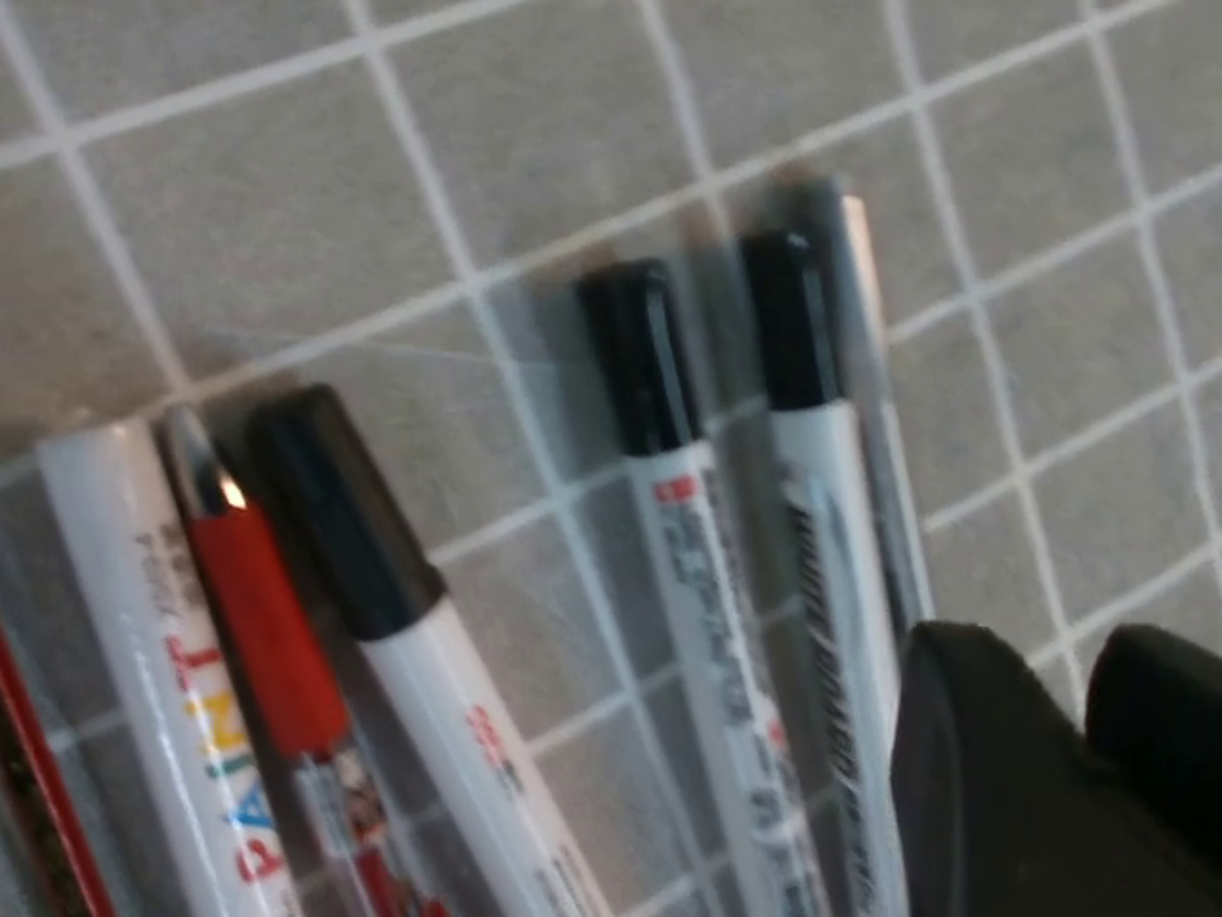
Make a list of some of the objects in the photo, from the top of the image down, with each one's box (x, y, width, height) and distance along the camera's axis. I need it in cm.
white marker black cap: [741, 231, 103, 180]; 19.5 cm
white paint marker: [743, 233, 164, 684]; 19.8 cm
white marker black cap: [579, 260, 124, 197]; 18.3 cm
white paint marker: [580, 262, 251, 655]; 20.2 cm
white paint marker: [250, 386, 363, 531]; 17.0 cm
white marker black cap: [248, 386, 197, 256]; 16.4 cm
red pen: [166, 405, 279, 512]; 17.2 cm
white paint marker: [38, 420, 264, 497]; 15.6 cm

